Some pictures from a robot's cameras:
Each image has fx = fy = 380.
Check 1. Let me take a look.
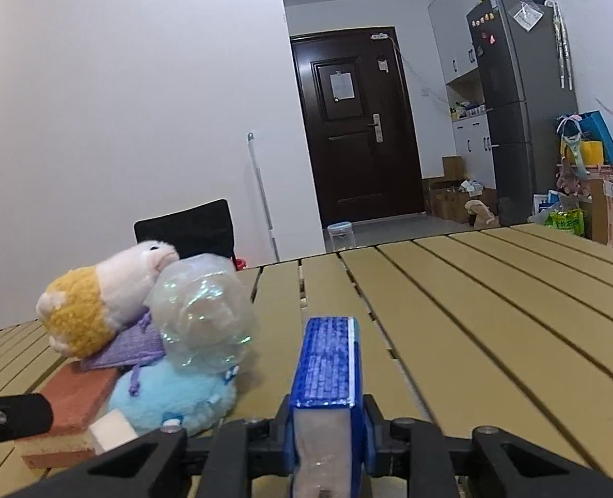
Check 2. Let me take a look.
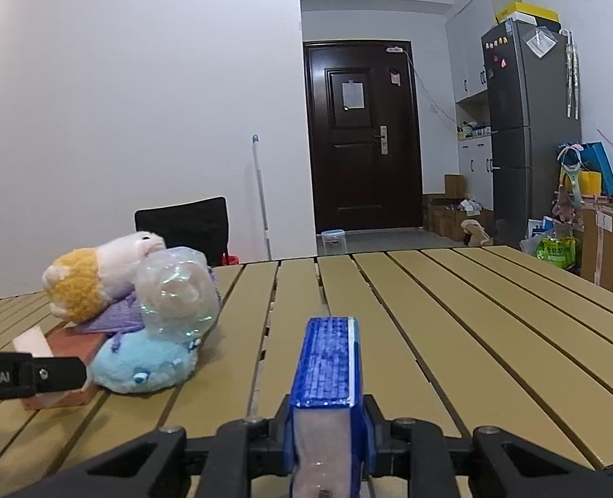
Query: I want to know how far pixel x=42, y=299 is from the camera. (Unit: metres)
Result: 0.60 meters
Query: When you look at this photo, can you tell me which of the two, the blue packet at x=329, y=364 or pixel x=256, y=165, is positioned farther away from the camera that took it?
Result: pixel x=256, y=165
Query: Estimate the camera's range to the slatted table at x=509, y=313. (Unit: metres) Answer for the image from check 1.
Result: 0.28 meters
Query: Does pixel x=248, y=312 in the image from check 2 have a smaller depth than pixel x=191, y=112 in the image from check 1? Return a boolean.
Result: true
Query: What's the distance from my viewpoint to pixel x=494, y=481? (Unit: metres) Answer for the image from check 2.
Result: 0.06 meters
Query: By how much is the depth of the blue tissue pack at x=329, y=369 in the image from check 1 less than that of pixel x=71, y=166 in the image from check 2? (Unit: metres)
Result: 1.63 meters
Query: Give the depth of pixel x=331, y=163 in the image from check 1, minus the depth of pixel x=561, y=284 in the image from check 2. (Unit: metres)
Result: 3.54 meters
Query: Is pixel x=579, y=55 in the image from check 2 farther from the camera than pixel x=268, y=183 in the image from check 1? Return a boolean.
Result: true
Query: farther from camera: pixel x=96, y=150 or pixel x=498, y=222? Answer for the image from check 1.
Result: pixel x=498, y=222
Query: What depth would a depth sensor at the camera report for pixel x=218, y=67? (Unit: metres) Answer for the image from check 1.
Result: 1.64 meters
